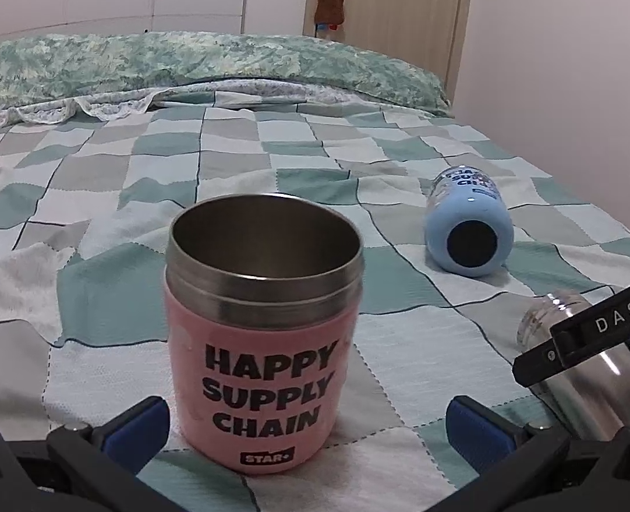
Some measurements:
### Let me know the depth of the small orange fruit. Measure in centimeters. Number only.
Not found.

### How far does the camera sit from the already upright pink cup (centimeters)? Number only.
14.5

### Calculate the distance from the surface at <356, 275> to the surface at <373, 425>. Measure in centimeters. Number only.
10.7

### Which one is closer to the lens, the surface at <479, 337> or the surface at <388, 160>, in this image?
surface at <479, 337>

